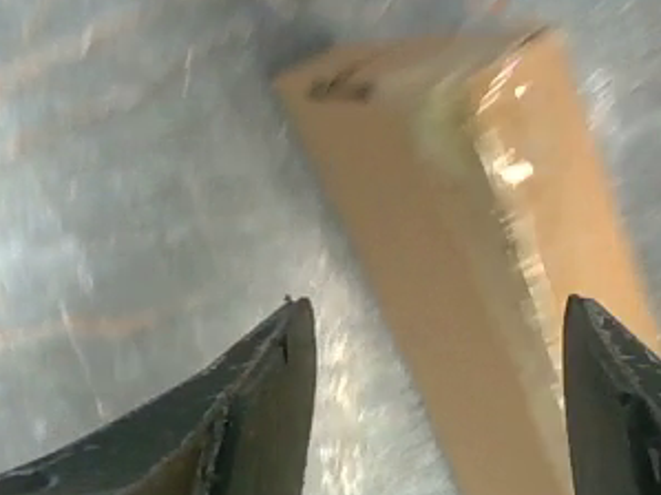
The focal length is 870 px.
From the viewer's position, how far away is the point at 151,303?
1.043ft

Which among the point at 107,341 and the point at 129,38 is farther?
the point at 107,341

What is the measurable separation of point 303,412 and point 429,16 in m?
0.22

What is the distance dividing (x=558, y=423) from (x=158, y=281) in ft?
0.51

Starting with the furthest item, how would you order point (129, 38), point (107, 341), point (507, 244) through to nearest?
point (107, 341) → point (129, 38) → point (507, 244)

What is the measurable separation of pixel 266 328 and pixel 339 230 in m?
0.20

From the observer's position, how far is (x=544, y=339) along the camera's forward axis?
208 mm

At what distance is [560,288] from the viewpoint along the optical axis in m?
0.20

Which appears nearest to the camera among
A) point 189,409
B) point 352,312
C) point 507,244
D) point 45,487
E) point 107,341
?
point 45,487

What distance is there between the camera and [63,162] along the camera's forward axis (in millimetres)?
299

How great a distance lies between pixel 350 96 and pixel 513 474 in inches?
5.44

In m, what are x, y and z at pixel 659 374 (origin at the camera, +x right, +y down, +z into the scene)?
(0.041, 0.016, 0.105)

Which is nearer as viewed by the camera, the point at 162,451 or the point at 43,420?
the point at 162,451

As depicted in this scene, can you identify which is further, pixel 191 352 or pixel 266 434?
pixel 191 352

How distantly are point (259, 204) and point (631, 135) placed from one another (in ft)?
0.53

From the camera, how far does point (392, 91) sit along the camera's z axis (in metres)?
0.21

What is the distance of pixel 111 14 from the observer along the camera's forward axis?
29.3 centimetres

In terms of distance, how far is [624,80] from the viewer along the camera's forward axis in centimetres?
34.9

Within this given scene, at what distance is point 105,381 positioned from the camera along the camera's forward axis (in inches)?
12.58

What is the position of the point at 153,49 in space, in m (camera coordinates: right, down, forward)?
(-0.058, -0.067, 0.298)

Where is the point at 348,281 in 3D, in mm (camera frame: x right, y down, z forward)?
(8, 13, 336)

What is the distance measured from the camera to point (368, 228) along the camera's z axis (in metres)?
0.30

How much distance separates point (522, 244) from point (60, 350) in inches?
7.15
